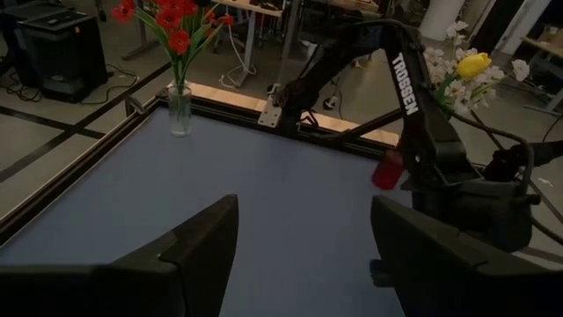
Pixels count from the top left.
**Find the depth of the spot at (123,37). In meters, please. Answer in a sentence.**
The range from the camera to the spot at (123,37) is 3.288 metres.

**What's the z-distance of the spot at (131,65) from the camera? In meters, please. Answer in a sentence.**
From the look of it, the spot at (131,65) is 2.790 metres from the camera.

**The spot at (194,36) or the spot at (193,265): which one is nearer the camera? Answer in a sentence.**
Depth-wise, of the spot at (194,36) and the spot at (193,265), the nearer is the spot at (193,265).

